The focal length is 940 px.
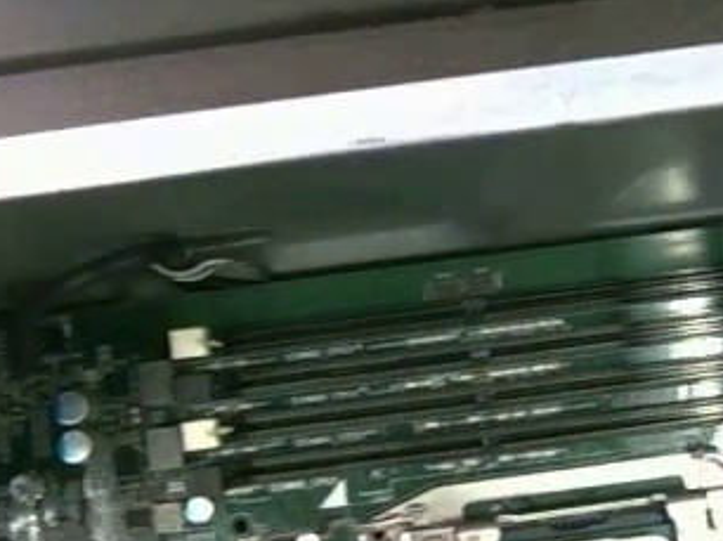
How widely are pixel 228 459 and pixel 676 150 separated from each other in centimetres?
12.2

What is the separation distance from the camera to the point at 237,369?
0.218 metres

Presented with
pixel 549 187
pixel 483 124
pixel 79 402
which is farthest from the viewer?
pixel 79 402

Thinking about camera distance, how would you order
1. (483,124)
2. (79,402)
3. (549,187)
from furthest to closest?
(79,402)
(549,187)
(483,124)

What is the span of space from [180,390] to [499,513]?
7.9 cm

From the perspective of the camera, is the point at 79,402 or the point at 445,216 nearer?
the point at 445,216

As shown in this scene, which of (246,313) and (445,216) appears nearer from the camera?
(445,216)

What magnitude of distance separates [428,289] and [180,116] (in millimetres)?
151

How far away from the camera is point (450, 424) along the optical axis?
0.219m

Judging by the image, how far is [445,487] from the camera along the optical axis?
217 mm

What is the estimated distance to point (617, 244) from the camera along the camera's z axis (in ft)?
0.733

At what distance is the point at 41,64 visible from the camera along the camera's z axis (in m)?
0.077

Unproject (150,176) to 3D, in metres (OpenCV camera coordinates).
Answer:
(-0.017, -0.007, 0.077)

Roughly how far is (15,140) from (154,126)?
0.037 ft

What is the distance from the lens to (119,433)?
0.722ft

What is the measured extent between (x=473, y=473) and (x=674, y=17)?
6.13 inches

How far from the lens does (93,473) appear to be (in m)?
0.219

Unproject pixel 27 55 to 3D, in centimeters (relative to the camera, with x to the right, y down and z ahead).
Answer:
(-2.7, -1.7, 7.7)

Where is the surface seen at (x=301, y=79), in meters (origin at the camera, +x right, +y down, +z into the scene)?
(-0.005, -0.015, 0.077)

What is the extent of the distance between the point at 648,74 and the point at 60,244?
11.8 cm

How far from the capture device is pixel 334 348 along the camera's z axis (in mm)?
221

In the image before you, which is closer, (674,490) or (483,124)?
(483,124)

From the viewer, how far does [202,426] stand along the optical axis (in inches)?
7.88
